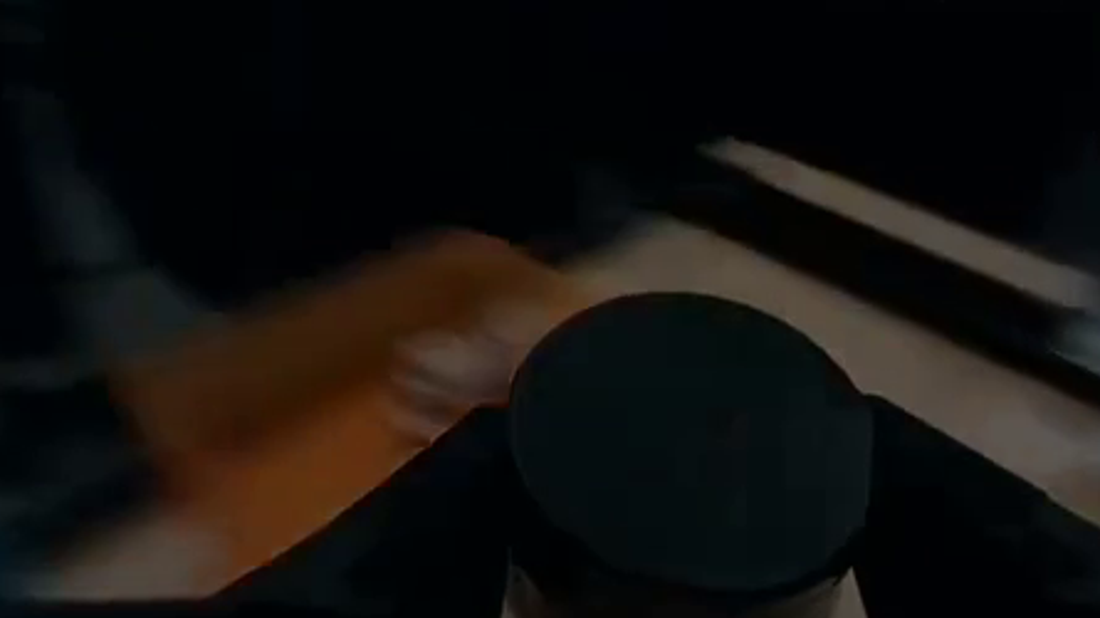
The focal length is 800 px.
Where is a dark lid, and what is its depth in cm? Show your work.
Location: (690, 419)
Endpoints: (513, 427), (868, 457)
Apparent size = √((868 - 513)² + (457 - 427)²) = 356 px
Actual size ≈ 3.9 cm
Distance = focal length × actual size / apparent size = 800 × 3.9 / 356 = 8.8 cm
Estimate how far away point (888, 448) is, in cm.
8.9
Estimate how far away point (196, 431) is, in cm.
31.8
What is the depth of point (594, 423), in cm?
8.9
